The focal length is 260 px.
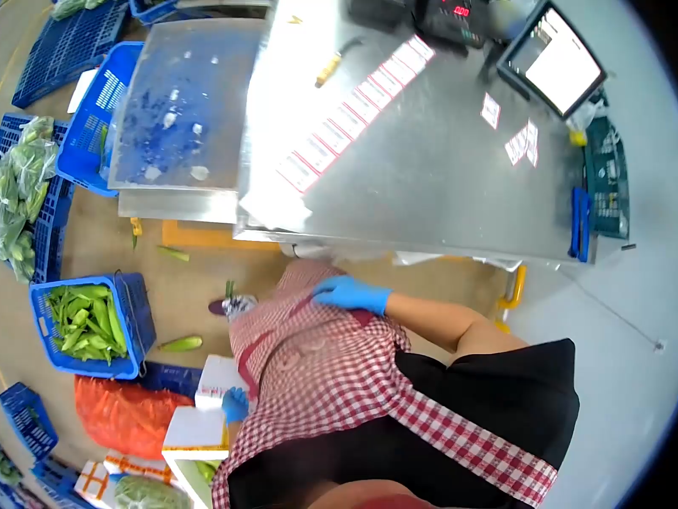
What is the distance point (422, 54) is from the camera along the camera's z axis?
0.497m

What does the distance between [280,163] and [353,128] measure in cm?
16.7

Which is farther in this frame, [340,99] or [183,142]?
[183,142]

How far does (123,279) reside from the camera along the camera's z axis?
2.645 ft

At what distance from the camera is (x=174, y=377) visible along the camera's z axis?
3.365 ft

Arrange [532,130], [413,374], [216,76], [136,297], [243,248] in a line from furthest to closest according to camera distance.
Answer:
[243,248], [136,297], [532,130], [216,76], [413,374]

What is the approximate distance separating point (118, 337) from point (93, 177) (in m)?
0.814

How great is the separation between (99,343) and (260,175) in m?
1.085

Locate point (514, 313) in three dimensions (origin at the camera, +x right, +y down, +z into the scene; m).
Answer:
(1.467, 0.483, 1.763)

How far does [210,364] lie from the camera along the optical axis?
0.975m

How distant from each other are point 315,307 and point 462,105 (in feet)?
2.094

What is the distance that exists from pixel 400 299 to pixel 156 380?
1278 millimetres

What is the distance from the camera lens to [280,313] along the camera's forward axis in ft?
2.164

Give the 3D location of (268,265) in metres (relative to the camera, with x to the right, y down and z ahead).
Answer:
(-0.361, 0.058, 1.311)

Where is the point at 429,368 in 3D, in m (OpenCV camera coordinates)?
(0.130, 0.157, 0.326)

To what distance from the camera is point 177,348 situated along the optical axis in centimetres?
109.5

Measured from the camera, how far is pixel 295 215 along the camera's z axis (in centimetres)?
44.6

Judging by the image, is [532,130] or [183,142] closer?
[183,142]

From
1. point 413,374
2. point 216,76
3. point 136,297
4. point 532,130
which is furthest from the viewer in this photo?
point 136,297

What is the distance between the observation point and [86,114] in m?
0.631

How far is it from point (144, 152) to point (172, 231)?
62.1cm

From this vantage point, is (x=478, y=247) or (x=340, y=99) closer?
(x=340, y=99)

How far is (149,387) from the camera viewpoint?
0.909m
